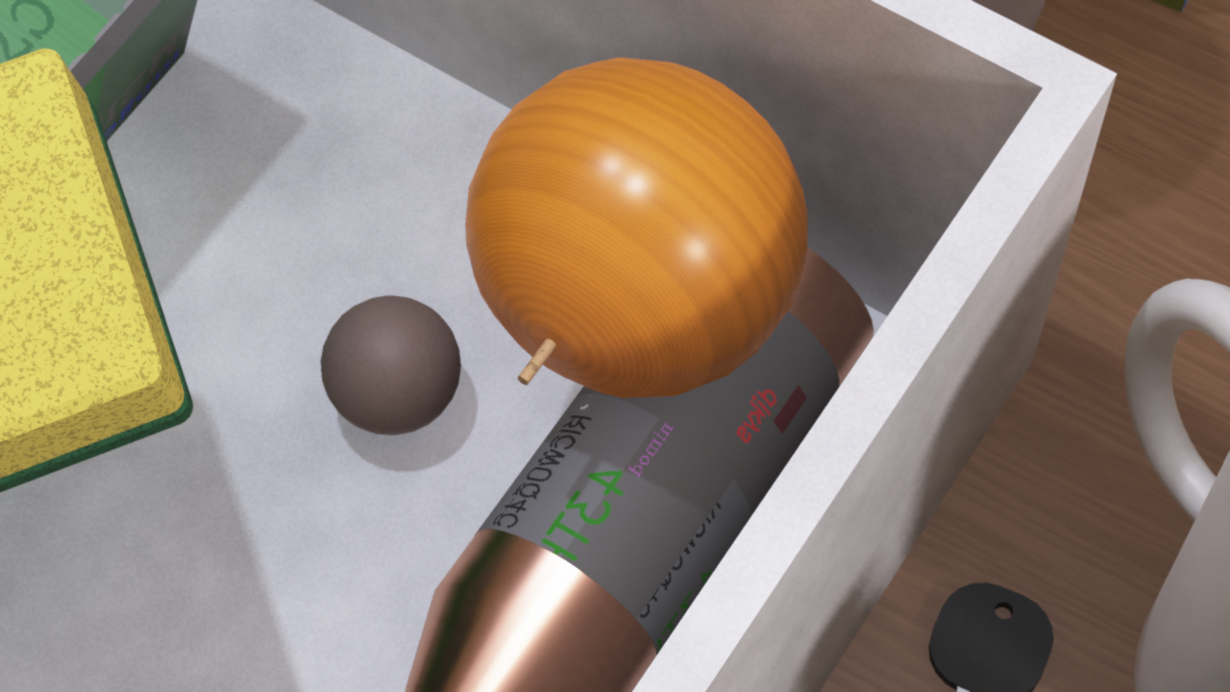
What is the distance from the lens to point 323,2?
0.597 meters

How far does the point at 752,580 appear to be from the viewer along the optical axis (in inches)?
15.76

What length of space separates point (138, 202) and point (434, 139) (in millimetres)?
74

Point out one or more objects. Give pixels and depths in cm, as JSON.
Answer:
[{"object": "ball", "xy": [390, 365], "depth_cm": 51.8}]

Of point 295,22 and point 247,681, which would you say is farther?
point 295,22

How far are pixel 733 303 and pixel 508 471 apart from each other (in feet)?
0.348

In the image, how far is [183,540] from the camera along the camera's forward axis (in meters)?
0.533

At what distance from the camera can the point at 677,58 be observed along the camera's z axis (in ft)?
1.690

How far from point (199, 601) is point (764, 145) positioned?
17.0cm

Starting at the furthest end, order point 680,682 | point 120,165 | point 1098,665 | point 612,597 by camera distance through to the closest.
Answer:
point 120,165 > point 1098,665 > point 612,597 > point 680,682

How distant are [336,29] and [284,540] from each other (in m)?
0.140

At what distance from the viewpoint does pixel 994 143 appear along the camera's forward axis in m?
0.469

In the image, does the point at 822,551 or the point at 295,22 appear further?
the point at 295,22

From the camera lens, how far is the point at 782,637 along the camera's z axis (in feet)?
1.424

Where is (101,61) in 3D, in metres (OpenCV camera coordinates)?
(-0.112, -0.062, 0.514)

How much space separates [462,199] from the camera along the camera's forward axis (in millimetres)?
572

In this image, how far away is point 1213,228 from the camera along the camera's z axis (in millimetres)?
566

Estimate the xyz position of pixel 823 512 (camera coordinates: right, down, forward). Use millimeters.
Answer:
(36, 29, 405)
